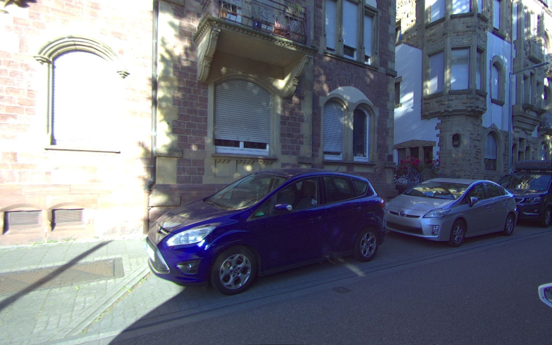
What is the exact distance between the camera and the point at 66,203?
5.76 m

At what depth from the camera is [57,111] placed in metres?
5.85

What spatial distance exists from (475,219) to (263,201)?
5.71 m

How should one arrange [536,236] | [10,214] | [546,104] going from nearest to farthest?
[10,214] → [536,236] → [546,104]

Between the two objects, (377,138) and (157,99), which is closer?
(157,99)

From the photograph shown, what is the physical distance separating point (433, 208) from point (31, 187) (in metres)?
8.26

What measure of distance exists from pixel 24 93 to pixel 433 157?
52.5ft

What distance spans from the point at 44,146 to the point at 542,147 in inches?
1075

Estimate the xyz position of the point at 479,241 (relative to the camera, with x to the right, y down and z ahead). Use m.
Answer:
(4.88, 1.55, 6.85)

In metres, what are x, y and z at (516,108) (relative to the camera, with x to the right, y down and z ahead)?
(13.62, -3.61, 16.17)

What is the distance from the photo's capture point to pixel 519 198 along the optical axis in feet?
30.9

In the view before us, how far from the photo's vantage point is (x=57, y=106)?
229 inches

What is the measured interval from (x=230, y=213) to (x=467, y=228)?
6.11 m

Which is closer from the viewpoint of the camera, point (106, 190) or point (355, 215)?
point (355, 215)

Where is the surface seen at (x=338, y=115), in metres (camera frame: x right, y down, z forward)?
(2.11, -1.99, 9.89)

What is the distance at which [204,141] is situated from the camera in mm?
6978

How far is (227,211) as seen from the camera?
3.80 m

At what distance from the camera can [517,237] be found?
7.33 meters

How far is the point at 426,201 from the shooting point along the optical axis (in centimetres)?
662

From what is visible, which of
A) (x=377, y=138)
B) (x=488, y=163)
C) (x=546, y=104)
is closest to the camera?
(x=377, y=138)

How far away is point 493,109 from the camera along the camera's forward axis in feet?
51.4

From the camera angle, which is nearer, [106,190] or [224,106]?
[106,190]

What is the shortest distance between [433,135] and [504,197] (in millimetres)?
7557
